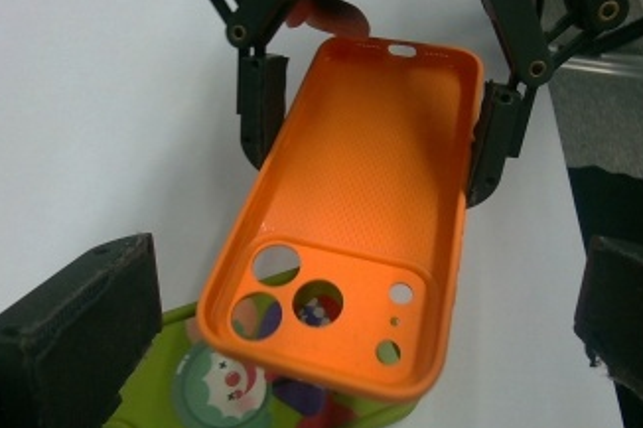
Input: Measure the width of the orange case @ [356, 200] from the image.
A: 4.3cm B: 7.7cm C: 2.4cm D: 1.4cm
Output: B
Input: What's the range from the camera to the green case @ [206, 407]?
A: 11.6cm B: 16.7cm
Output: B
